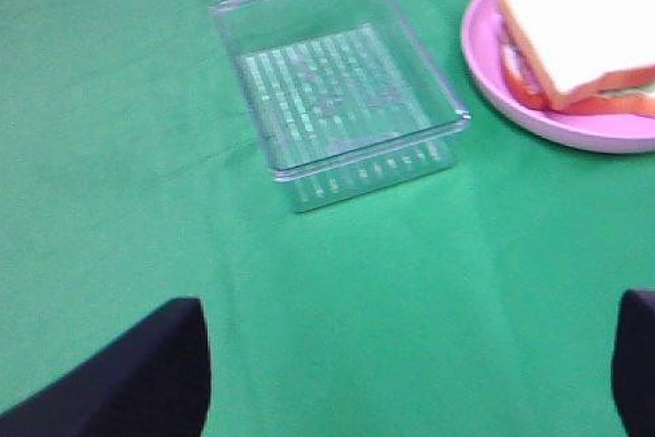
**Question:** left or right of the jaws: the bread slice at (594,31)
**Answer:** Right.

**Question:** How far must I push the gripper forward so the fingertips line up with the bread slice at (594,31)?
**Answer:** 39 centimetres.

